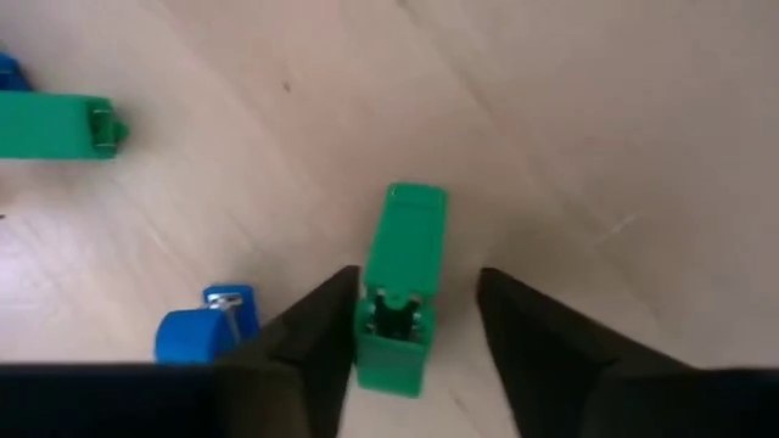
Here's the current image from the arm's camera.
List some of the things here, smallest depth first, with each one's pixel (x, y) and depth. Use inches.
green plastic block: [394, 318]; 3.5 in
blue plastic part: [200, 335]; 3.9 in
green plastic block: [32, 124]; 4.0 in

